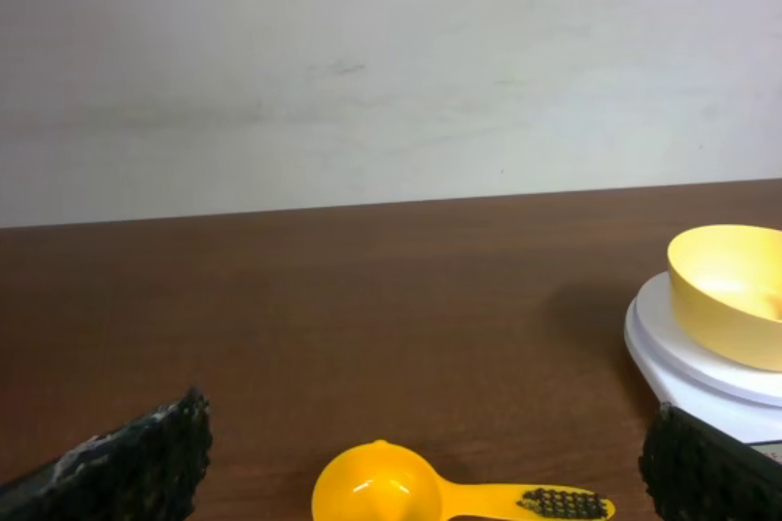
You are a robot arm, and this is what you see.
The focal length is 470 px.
Prompt: Up or down from the gripper's aim in the wrist cam: how far to the yellow scoop at 378,485 in cm? Leave out the unit. Count up as positive.
Response: -14.1

Prompt: Report the distance the yellow scoop at 378,485 lies ahead of the fingertips along the gripper's heading. Measure in cm. Leave out the unit.
Response: 9.8

Prompt: Is it a move to the right to line the TCP up with the bowl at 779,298? Answer yes or no.
Response: Yes.

Prompt: Looking at the gripper, is the yellow scoop at 378,485 off to its left or its right?
Response: left

Prompt: Robot, how far forward along the approach axis is the bowl from your fingertips in cm? Leave out the unit.
Response: 21.6

